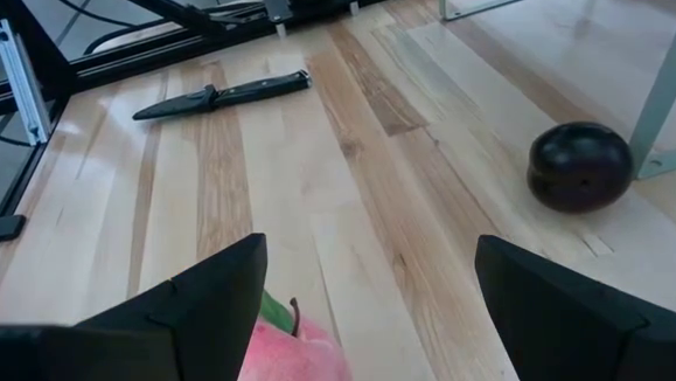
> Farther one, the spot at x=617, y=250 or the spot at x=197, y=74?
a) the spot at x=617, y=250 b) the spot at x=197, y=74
b
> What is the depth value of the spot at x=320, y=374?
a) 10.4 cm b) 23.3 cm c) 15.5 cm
c
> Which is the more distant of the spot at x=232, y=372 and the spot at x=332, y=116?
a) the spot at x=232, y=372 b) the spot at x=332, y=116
b
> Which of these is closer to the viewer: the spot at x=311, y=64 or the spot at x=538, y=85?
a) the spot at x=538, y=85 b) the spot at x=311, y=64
a
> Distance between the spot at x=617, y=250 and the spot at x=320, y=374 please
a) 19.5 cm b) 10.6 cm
a
